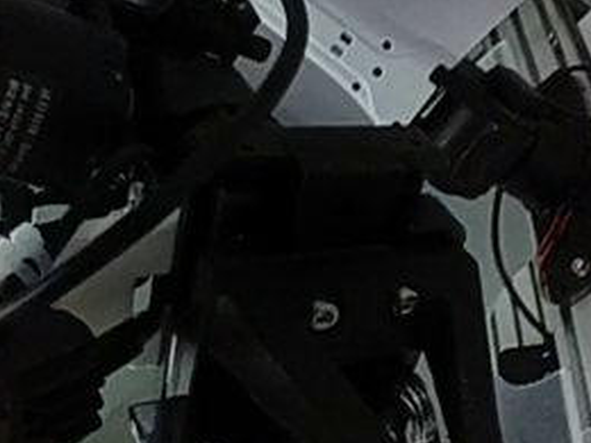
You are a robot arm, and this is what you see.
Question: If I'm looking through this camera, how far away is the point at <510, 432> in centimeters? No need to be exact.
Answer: 53 cm

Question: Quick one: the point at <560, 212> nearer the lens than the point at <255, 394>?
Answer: no

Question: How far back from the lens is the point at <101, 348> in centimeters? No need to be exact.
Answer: 17 cm

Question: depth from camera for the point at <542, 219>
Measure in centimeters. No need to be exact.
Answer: 56 cm

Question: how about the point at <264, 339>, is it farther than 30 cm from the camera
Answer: no

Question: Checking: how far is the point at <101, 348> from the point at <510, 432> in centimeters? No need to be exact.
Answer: 42 cm

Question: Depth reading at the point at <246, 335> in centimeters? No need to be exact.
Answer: 16 cm

